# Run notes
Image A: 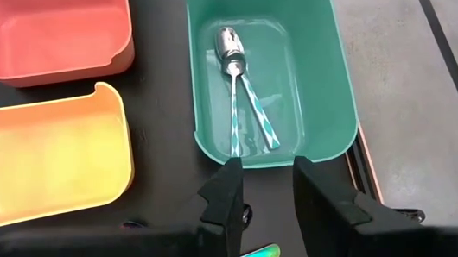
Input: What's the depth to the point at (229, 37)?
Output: about 44.3 centimetres
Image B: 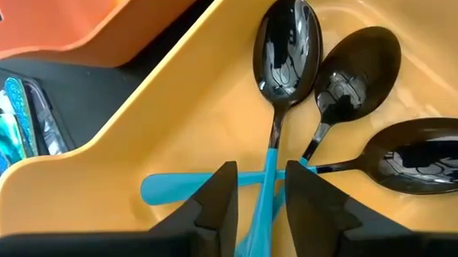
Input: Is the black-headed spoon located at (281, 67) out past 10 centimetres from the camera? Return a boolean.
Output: true
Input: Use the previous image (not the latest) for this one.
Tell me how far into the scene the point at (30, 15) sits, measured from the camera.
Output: about 43.1 centimetres
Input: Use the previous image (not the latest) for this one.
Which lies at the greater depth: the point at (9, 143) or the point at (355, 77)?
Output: the point at (355, 77)
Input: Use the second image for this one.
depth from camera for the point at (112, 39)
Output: about 15.4 centimetres
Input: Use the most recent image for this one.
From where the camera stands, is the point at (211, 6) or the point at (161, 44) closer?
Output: the point at (211, 6)
